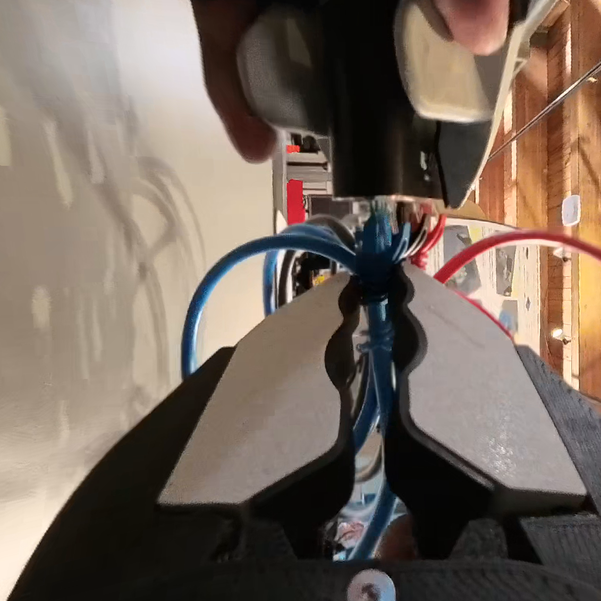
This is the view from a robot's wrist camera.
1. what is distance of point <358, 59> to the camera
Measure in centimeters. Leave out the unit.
10.9
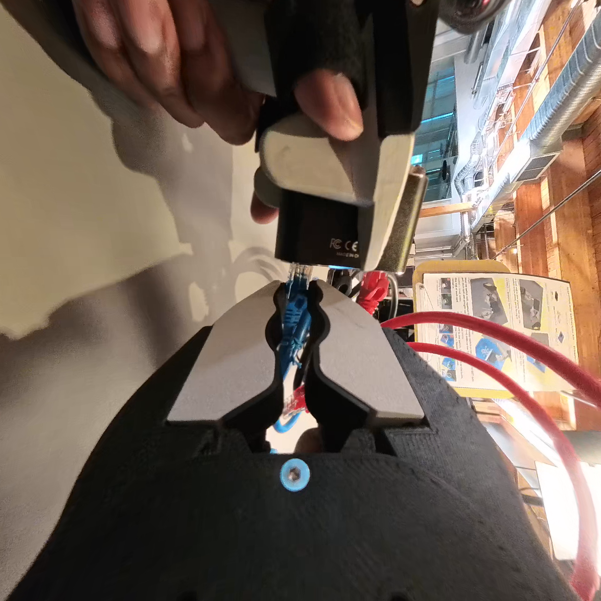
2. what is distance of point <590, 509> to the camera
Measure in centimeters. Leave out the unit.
10.0
